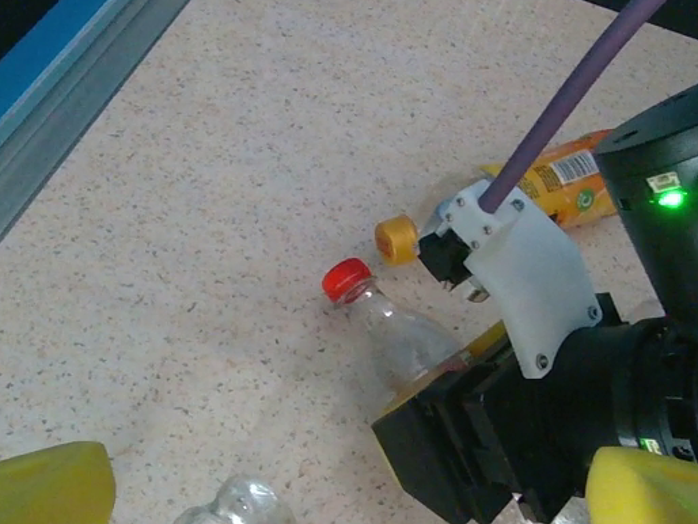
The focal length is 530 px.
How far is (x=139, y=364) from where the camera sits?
1.017ft

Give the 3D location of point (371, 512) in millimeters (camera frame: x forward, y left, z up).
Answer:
(289, -12, -140)

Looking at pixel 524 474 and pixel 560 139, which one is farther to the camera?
pixel 560 139

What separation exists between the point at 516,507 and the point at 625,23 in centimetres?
26.1

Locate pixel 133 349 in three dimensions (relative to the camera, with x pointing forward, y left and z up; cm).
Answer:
(31.4, 13.0, -5.3)

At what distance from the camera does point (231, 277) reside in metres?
0.35

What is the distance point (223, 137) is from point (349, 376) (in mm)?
206

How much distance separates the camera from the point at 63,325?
31.4 cm

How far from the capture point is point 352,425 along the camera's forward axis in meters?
0.31

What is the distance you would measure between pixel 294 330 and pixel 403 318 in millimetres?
74

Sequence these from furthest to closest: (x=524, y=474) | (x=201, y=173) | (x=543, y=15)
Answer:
(x=543, y=15)
(x=201, y=173)
(x=524, y=474)

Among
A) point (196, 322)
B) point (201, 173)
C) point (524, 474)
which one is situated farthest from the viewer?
point (201, 173)

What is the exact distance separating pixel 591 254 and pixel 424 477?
9.98 inches

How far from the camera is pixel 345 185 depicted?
0.40 metres

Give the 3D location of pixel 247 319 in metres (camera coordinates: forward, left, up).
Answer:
(0.334, 0.064, -0.037)

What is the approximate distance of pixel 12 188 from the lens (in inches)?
14.25

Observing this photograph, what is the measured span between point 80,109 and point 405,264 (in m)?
0.28

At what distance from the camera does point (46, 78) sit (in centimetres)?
42.4

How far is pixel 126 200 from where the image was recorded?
36.4 cm

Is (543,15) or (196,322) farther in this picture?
(543,15)

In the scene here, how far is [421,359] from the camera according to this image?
0.34 meters

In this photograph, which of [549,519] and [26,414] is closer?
[549,519]

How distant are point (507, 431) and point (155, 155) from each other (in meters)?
0.31
